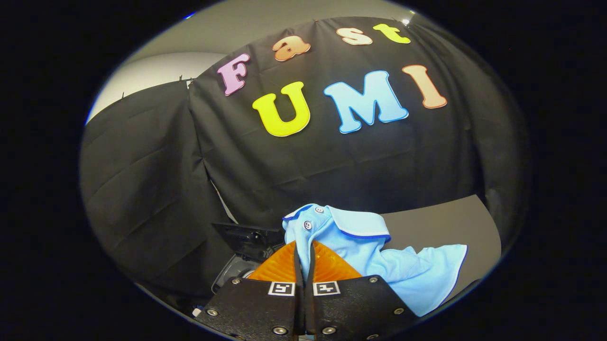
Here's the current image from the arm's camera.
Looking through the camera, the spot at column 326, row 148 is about 79.7 cm away.
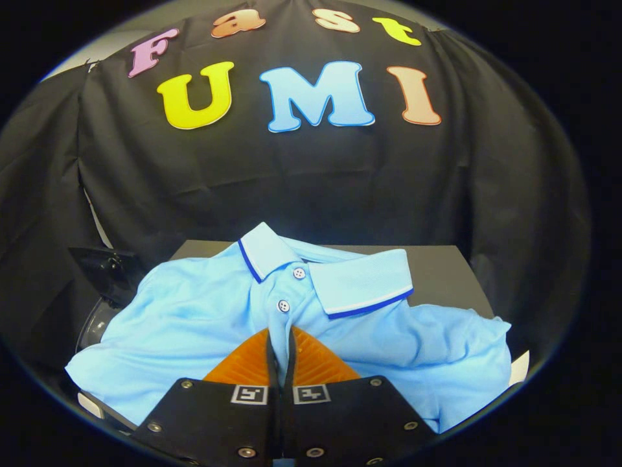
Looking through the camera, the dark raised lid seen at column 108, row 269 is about 28.3 cm away.
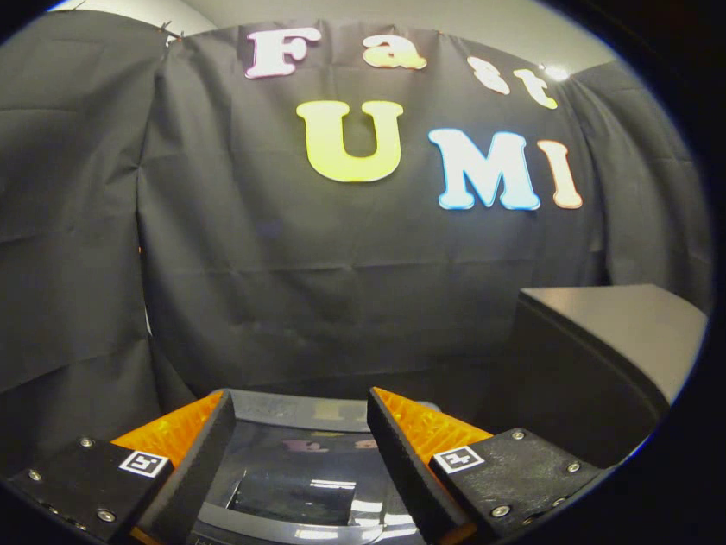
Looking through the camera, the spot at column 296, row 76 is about 69.4 cm away.
